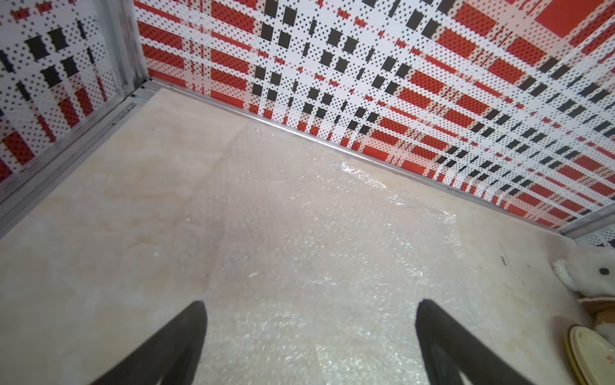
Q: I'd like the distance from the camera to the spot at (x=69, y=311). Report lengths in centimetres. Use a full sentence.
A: The z-distance from the camera to the spot at (x=69, y=311) is 18.8 centimetres.
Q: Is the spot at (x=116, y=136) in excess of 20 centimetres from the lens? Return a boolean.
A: True
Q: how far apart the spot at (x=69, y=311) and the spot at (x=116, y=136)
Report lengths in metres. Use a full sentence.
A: Measured point to point, the spot at (x=69, y=311) and the spot at (x=116, y=136) are 0.219 metres apart.
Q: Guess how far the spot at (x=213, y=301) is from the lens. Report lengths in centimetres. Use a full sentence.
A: The camera sees the spot at (x=213, y=301) at a depth of 22.9 centimetres.
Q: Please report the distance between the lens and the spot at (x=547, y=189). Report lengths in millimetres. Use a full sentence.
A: The depth of the spot at (x=547, y=189) is 590 millimetres.
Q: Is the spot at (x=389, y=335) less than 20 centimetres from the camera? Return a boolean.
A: False
